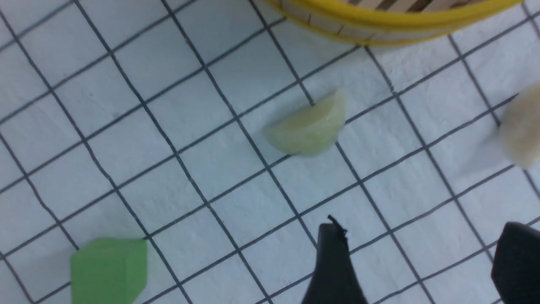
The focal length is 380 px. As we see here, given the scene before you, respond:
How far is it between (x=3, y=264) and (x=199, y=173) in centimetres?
15.5

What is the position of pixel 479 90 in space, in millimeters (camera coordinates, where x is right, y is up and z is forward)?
(131, 42, 242)

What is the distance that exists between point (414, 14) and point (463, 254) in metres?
0.163

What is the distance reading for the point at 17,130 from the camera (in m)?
0.257

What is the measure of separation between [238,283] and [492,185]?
179 millimetres

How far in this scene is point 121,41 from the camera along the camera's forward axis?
24.8 cm

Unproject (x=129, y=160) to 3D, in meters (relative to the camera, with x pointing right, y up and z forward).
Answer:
(-0.095, -0.003, 0.256)

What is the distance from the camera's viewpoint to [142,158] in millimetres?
255

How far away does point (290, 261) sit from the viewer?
0.258 m

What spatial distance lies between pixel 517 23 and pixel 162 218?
261mm

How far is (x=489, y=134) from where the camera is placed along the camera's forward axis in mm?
244

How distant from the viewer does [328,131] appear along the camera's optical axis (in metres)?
0.231

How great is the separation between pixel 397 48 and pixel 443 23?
6.3 centimetres

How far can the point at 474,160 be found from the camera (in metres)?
0.246

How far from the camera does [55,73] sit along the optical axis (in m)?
0.252

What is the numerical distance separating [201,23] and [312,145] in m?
0.106

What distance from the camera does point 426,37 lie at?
0.720 ft

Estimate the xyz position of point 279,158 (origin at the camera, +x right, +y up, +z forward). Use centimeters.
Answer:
(0.4, -0.1, 25.1)
